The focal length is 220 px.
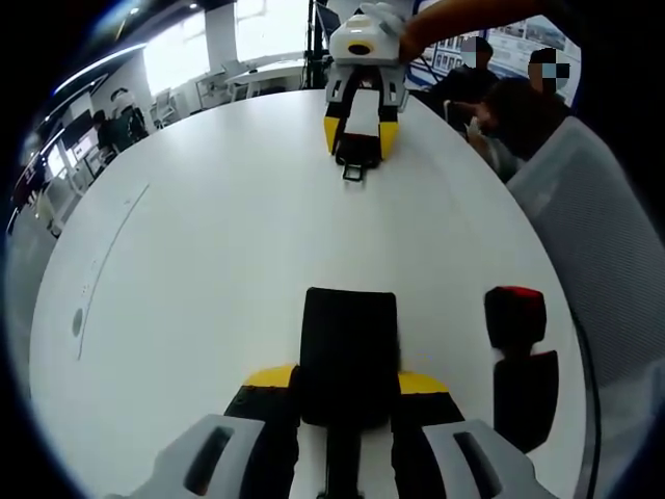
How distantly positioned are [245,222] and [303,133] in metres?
0.198

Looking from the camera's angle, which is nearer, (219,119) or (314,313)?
(314,313)

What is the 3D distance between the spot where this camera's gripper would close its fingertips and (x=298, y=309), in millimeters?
54

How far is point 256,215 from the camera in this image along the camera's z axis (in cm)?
19.3

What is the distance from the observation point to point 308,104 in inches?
15.61

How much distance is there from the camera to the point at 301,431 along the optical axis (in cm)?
10.3

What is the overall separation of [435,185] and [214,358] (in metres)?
0.271

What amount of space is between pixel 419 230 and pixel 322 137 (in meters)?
0.208

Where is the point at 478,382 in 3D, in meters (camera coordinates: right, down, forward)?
(0.095, 0.082, 0.118)

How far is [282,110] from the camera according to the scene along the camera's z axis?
0.377 meters

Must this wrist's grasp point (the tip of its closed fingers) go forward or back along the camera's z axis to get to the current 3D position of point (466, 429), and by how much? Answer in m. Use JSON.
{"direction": "back", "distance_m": 0.067}

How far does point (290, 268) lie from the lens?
0.536 feet

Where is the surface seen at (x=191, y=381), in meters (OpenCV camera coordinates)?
(-0.106, 0.081, 0.112)

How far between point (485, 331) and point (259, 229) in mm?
207

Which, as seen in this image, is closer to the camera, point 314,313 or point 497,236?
point 314,313

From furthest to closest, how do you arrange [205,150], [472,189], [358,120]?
[358,120]
[205,150]
[472,189]

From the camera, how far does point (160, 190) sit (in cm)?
22.9

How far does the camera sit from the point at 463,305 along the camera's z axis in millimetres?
150

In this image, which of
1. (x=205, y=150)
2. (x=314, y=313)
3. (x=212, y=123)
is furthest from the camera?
(x=212, y=123)

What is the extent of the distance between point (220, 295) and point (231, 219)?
8.1cm

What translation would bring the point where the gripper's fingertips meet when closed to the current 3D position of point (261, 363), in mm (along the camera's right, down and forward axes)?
(-56, 4, 10)

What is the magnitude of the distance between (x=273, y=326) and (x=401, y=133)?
13.21 inches

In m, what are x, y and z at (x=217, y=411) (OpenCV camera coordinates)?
(-0.082, 0.095, 0.104)

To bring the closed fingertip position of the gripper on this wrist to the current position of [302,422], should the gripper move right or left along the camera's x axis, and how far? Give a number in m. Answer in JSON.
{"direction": "left", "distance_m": 0.027}

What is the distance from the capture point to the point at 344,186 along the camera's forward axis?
21.7 cm

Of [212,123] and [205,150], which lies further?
[212,123]

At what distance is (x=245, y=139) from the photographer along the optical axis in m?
0.293
